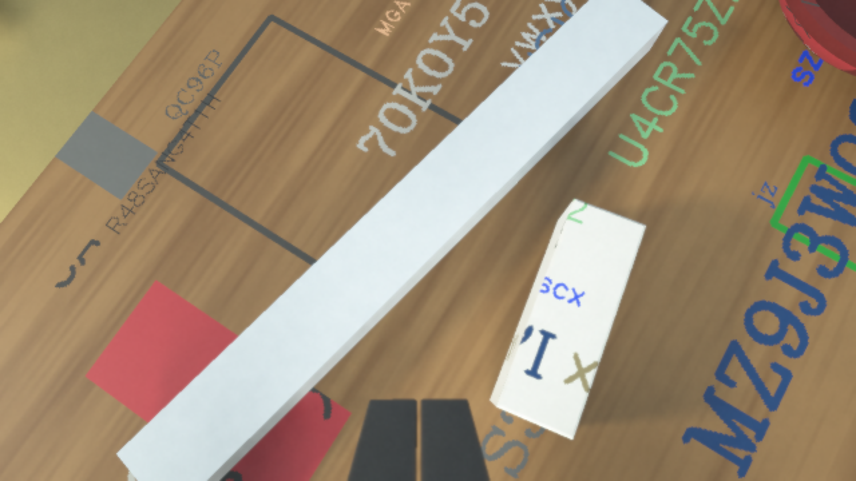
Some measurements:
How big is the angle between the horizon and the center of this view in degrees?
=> 77
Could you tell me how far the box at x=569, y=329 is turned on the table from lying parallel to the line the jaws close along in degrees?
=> 67
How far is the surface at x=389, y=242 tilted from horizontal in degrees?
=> 0
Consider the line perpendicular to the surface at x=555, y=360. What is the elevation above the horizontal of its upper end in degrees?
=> 90
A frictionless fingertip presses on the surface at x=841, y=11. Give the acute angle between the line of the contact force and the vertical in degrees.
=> 0
